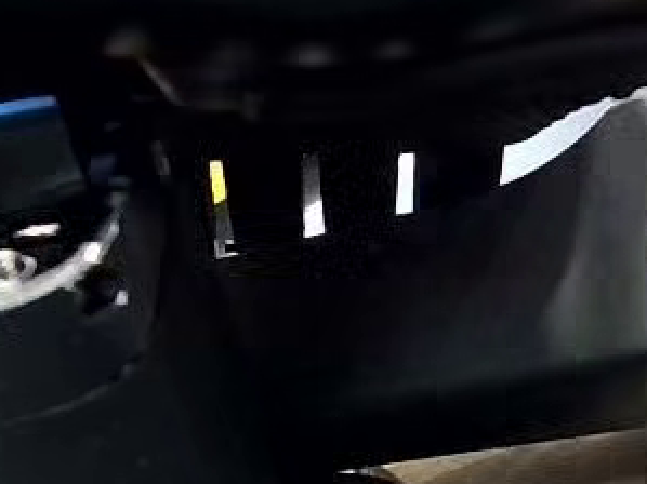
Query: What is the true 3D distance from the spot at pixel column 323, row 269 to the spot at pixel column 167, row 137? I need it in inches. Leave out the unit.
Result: 1.4
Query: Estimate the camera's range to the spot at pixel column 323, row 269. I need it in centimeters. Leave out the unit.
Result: 9.0
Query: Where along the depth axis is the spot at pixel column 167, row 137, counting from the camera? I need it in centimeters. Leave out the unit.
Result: 6.1
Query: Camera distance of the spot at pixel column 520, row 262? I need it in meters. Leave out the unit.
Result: 0.091
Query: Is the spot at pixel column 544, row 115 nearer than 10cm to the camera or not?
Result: yes
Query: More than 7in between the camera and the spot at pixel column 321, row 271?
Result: no
